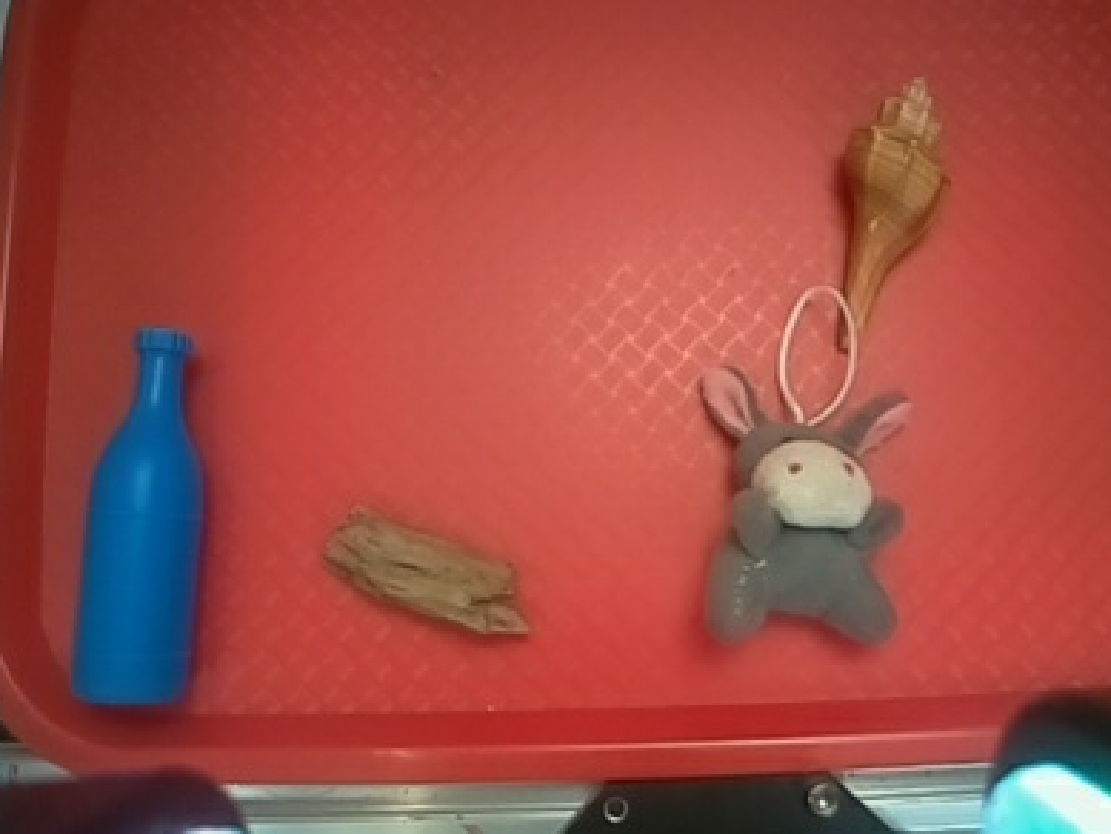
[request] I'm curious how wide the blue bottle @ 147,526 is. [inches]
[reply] 1.3 inches
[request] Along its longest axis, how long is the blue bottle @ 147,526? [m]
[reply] 0.114 meters
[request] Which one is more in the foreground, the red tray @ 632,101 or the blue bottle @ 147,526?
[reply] The blue bottle
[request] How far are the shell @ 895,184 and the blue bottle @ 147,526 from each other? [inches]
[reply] 10.0 inches
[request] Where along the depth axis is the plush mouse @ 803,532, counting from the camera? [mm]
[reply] 282 millimeters
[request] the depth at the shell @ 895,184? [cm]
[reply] 30.4 centimeters
